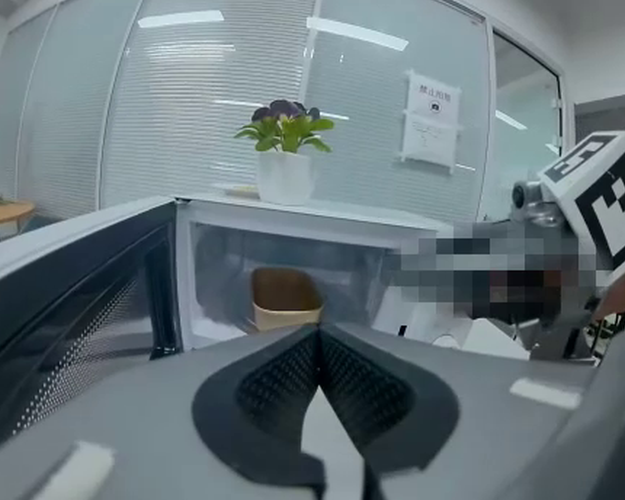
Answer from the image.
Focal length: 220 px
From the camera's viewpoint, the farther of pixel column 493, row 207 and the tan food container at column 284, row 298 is pixel column 493, row 207.
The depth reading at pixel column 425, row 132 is ninety-four centimetres.
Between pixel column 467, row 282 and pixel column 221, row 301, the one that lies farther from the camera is pixel column 221, row 301.
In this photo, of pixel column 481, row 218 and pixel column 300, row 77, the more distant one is pixel column 481, row 218.
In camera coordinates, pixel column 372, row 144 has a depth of ninety-five centimetres.
